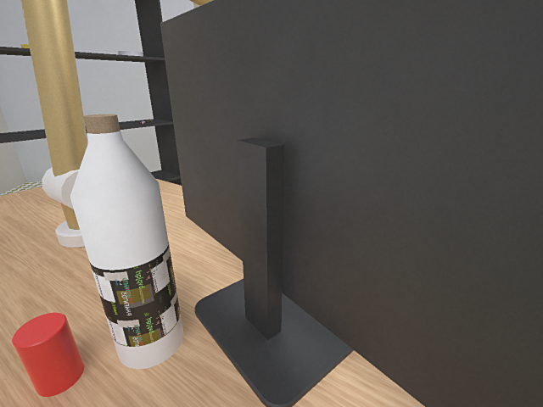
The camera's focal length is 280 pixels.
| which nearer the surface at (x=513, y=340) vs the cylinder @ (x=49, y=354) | the surface at (x=513, y=340) |
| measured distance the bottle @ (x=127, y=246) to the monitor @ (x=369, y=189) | 25.0 cm |
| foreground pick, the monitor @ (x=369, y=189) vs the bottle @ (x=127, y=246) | the monitor |
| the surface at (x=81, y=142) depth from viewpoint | 60.0 cm |
